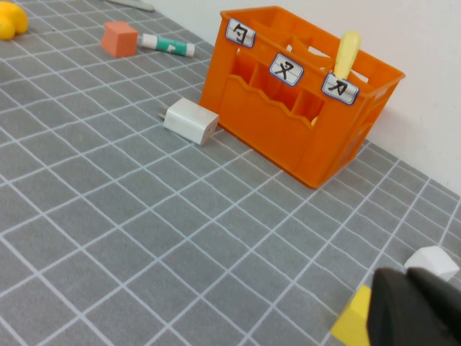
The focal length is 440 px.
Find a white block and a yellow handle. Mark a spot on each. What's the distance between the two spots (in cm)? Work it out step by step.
White block: at (431, 259), depth ≈ 43.1 cm
Yellow handle: at (349, 45), depth ≈ 45.8 cm
Gap in the image plane ≈ 23.0 cm
Depth gap = 45.8 - 43.1 = 2.7 cm
Straight-line distance = √(gap in the image plane² + depth gap²) = √(23.0² + 2.7²) = 23.2 cm
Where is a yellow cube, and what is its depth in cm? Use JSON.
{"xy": [349, 328], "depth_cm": 34.4}
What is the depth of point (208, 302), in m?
0.345
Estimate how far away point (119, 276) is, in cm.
33.8
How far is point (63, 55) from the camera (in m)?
0.553
